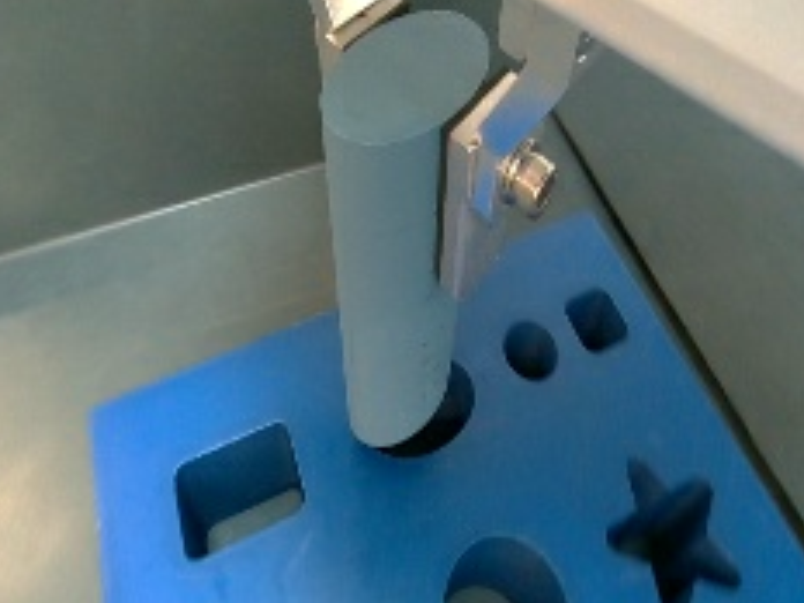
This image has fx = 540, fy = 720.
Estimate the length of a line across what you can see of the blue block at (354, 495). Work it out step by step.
Real size ~ 24.4 cm
Edges: (98, 495), (767, 495)
Size in pixels = 767 - 98 = 669 px
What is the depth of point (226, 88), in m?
0.30
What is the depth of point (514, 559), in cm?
20.0
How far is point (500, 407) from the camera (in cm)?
21.1
